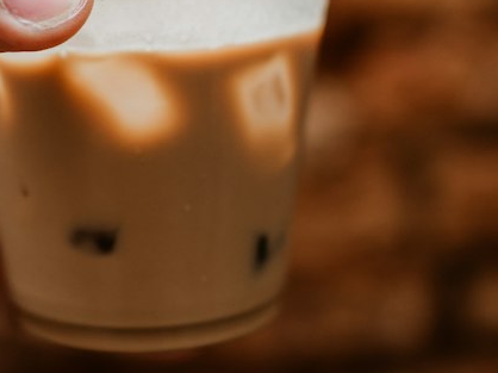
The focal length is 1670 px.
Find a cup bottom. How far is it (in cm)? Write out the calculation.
Location: (144, 335)
Endpoints: (24, 335), (271, 317)
Span in pixels = √((271 - 24)² + (335 - 317)²) = 248 px
True span ≈ 4.9 cm
Depth = focal length · true span / span in pixels = 1670 · 4.9 / 248 = 33.0 cm
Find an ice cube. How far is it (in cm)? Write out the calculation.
Location: (124, 98)
Endpoints: (63, 57), (175, 132)
Span in pixels = √((175 - 63)² + (132 - 57)²) = 135 px
True span ≈ 2.5 cm
Depth = focal length · true span / span in pixels = 1670 · 2.5 / 135 = 30.9 cm
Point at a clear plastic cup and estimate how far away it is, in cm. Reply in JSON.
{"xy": [155, 51], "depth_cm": 30.6}
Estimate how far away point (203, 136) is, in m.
0.316
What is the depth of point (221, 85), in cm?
31.2
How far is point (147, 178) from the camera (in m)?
0.317
